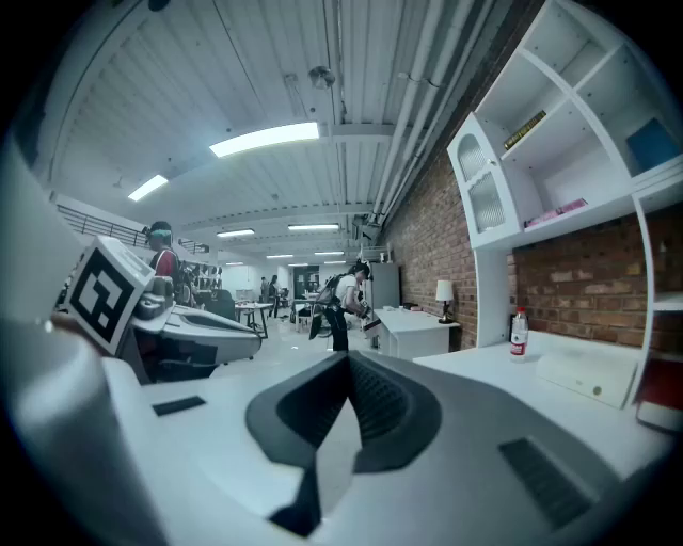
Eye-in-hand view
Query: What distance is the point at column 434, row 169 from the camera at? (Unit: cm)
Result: about 145.4 cm
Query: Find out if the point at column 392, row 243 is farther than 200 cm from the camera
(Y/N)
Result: Y
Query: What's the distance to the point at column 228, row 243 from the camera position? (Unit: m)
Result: about 4.233 m
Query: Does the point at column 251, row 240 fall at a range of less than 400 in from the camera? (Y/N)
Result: Y
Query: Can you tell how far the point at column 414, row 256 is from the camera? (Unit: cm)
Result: about 226.1 cm
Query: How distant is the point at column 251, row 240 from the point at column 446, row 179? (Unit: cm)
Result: about 478.6 cm
